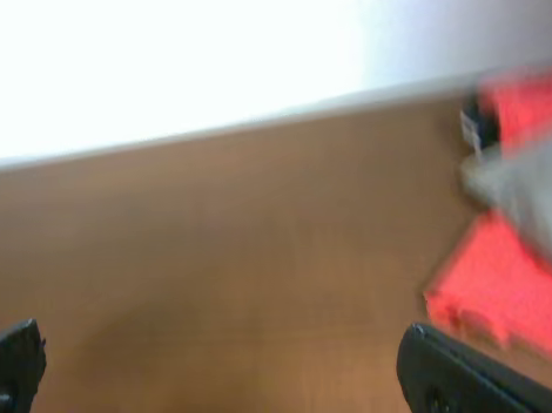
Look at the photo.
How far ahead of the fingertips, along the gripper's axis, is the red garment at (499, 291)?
149 millimetres.
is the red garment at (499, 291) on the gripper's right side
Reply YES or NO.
YES.
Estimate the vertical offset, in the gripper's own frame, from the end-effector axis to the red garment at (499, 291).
Down: 101 millimetres.
